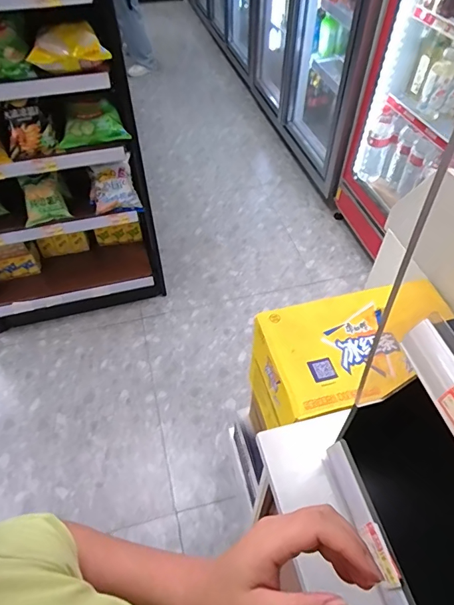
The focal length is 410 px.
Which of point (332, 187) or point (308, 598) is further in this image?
point (332, 187)

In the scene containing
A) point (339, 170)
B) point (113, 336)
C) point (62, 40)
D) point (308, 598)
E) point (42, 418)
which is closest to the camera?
point (308, 598)

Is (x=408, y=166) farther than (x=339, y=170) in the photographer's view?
No

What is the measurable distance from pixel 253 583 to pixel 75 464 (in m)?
1.324

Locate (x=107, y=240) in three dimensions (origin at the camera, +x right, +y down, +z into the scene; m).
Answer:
(-0.526, -0.274, 1.818)

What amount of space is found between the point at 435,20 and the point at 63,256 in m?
1.745

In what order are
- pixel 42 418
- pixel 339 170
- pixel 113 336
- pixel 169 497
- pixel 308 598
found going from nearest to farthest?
1. pixel 308 598
2. pixel 169 497
3. pixel 42 418
4. pixel 113 336
5. pixel 339 170

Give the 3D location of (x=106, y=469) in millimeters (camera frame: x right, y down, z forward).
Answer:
(-410, 568, 1394)

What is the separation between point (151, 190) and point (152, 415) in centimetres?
129.6

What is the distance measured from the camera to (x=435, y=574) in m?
0.603

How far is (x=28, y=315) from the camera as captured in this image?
172.6 centimetres

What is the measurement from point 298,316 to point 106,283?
119.8 cm

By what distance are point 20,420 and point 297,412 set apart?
1.268 metres

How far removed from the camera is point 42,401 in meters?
1.571

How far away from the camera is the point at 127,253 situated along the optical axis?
182.5 cm

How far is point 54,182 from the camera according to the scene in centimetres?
145.4

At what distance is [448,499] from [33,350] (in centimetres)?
161.1

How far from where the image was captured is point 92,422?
152.7 cm

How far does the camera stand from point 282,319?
0.735m

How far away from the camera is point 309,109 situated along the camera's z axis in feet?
8.697

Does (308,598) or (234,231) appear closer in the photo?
(308,598)

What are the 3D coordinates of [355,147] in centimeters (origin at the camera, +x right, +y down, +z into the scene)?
(59.5, -72.1, 193.0)

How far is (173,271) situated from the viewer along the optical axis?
78.99 inches
